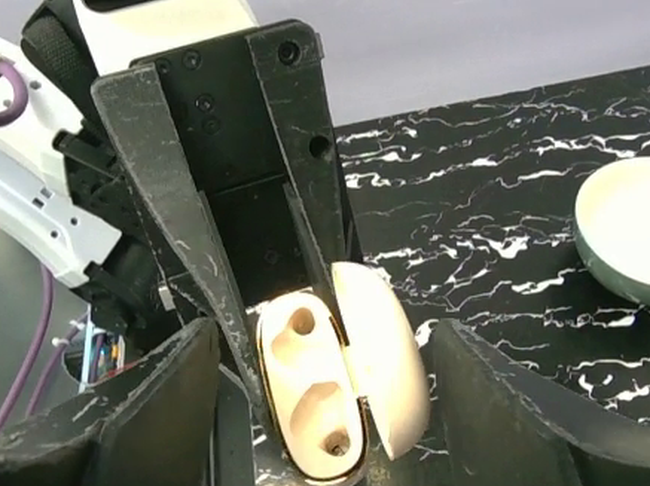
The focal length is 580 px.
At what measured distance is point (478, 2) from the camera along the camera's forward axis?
2.291 feet

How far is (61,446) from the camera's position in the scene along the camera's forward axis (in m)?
0.07

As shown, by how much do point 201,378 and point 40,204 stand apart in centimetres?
38.4

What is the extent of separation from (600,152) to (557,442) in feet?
2.25

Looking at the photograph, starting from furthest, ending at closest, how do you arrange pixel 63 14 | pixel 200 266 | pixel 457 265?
1. pixel 457 265
2. pixel 63 14
3. pixel 200 266

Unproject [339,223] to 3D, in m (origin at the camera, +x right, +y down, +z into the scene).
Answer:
(0.005, -0.006, 0.185)

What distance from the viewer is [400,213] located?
0.66 metres

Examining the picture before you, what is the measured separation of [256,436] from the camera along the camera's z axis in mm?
530

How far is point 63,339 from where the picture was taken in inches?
24.19

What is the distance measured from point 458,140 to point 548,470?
0.68m

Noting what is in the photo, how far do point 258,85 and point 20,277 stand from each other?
592 millimetres

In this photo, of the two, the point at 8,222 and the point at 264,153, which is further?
the point at 8,222

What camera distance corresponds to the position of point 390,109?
0.79 metres

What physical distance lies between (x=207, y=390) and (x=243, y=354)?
0.03m

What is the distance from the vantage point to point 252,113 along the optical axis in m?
0.20

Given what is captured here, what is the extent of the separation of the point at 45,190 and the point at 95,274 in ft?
0.25

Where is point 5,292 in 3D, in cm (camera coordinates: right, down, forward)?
(-37.0, 5.7, 67.0)

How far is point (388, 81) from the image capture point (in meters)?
0.77

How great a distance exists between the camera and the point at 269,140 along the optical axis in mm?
210

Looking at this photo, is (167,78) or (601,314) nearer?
(167,78)

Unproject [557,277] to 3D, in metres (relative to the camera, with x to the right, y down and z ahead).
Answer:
(0.235, 0.035, 0.586)

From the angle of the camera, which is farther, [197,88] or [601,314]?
[601,314]

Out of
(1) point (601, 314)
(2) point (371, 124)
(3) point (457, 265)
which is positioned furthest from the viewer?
(2) point (371, 124)
